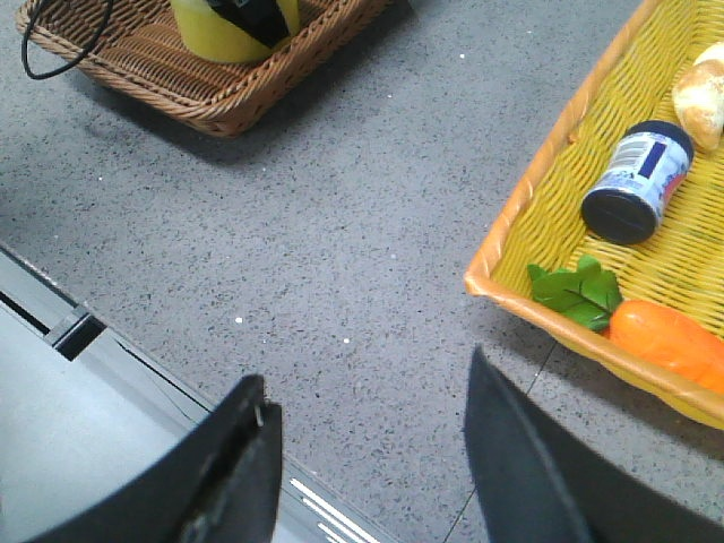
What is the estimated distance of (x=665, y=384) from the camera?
25.7 cm

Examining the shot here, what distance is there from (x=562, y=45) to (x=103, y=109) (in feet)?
1.366

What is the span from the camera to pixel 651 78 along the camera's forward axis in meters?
0.428

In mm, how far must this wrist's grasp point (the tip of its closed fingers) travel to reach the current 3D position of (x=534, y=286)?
207

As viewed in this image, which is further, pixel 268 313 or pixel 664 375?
pixel 268 313

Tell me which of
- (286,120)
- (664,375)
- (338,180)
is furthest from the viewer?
(286,120)

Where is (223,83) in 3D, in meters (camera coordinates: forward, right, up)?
(0.487, -0.117, 0.152)

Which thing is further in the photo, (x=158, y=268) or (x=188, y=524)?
(x=158, y=268)

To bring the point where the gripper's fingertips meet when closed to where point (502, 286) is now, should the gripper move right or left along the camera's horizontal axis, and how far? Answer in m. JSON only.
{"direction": "right", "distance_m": 0.073}

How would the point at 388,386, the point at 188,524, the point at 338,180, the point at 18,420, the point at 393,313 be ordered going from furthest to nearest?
the point at 18,420 > the point at 338,180 > the point at 393,313 > the point at 388,386 > the point at 188,524

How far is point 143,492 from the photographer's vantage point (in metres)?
0.072

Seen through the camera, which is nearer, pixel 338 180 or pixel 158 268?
pixel 158 268

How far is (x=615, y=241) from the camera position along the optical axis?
1.211 feet

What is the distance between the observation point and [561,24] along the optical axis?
0.531 metres

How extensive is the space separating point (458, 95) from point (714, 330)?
0.266 meters

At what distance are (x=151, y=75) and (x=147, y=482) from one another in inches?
19.26

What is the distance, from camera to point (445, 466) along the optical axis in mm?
307

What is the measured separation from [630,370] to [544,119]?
25.8cm

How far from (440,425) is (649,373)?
0.376 feet

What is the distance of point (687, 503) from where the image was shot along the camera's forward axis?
0.290 meters

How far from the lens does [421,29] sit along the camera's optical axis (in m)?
0.536

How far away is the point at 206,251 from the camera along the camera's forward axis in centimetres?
40.1

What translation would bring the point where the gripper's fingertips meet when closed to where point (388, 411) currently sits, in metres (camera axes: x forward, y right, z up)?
(0.210, 0.015, -0.057)

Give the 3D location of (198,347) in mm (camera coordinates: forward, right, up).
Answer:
(357, -102, -57)

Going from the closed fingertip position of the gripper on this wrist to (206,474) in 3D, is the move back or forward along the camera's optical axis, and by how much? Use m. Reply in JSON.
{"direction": "back", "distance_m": 0.040}

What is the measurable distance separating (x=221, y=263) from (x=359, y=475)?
0.573ft

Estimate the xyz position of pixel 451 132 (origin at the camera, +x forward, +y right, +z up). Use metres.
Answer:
(0.455, 0.076, 0.102)
